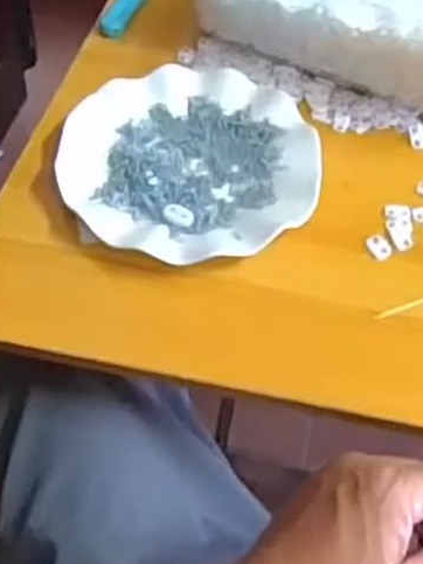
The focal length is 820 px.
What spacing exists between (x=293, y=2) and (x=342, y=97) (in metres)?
0.090

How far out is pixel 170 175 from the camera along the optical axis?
23.20 inches

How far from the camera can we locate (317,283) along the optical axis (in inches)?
21.61

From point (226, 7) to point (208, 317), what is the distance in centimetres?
26.2

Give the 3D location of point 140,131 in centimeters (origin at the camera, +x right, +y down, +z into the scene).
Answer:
(-5.4, -11.4, 61.9)

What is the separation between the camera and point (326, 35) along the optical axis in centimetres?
61.2

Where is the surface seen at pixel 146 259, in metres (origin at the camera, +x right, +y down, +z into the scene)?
(-0.042, -0.015, 0.542)

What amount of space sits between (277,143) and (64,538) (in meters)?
0.300

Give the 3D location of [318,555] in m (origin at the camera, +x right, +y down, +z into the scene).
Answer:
(0.049, 0.122, 0.384)

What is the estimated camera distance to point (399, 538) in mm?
386

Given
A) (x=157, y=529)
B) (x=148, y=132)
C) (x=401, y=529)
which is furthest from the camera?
(x=148, y=132)

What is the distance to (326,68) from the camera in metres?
0.641

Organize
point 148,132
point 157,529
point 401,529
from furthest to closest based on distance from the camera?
point 148,132 > point 157,529 > point 401,529

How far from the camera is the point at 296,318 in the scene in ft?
1.756

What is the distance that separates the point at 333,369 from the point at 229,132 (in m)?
0.202

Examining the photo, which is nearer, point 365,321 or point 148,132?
point 365,321

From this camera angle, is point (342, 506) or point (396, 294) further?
point (396, 294)

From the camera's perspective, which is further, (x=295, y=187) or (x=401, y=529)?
(x=295, y=187)

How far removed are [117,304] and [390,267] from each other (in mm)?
186

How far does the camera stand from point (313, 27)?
24.07 inches

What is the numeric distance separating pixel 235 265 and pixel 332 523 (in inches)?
7.99

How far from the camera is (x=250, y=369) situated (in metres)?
0.518

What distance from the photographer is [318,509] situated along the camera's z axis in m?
0.396
